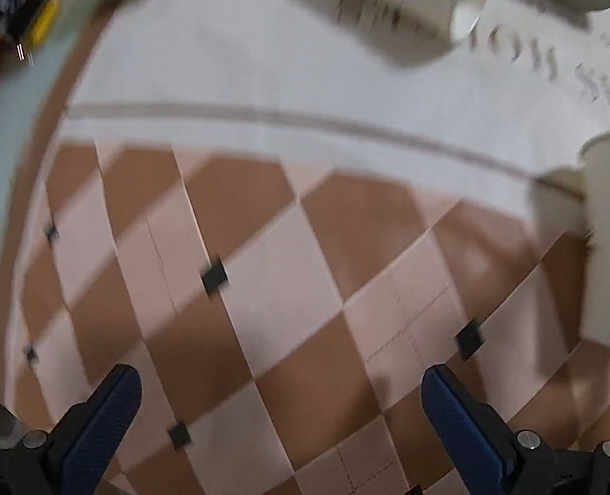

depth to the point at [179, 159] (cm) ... 16.5
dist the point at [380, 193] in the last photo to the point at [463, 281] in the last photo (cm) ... 5.4
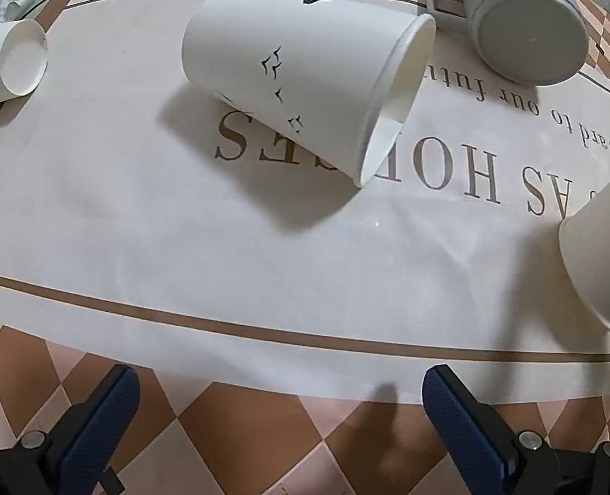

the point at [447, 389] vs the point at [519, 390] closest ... point at [447, 389]
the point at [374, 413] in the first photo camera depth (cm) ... 13.6
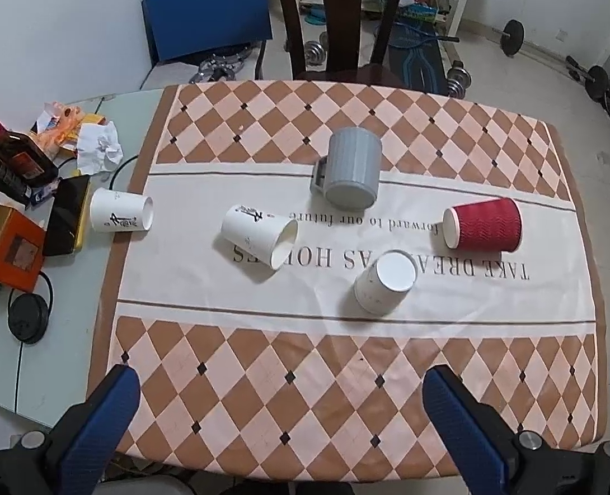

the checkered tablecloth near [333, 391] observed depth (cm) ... 42.2
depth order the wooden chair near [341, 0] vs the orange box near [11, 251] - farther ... wooden chair
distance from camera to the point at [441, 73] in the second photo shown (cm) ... 17.0
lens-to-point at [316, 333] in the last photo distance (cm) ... 45.2
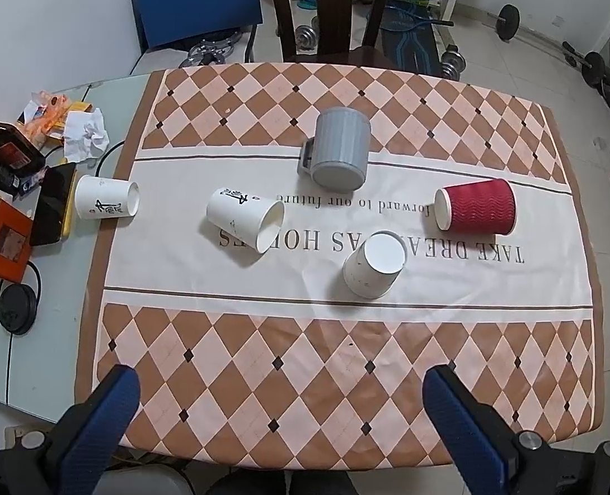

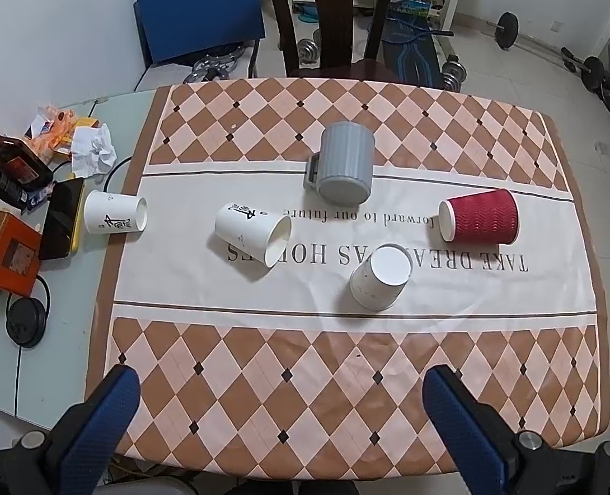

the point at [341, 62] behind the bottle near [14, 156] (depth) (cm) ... 65.1
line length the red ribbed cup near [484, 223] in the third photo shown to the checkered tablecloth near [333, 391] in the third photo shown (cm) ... 31.7
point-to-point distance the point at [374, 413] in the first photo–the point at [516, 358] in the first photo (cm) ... 7.1
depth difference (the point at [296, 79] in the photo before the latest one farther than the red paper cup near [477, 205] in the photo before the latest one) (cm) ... 15.6
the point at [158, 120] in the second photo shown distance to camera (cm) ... 15.2
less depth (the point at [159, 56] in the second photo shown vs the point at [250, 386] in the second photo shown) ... point at [250, 386] in the second photo shown
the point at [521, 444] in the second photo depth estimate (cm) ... 6.4
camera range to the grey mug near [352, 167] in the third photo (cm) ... 46.2
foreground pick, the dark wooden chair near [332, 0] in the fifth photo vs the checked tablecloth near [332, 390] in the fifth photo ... checked tablecloth
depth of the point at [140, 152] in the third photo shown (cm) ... 56.7
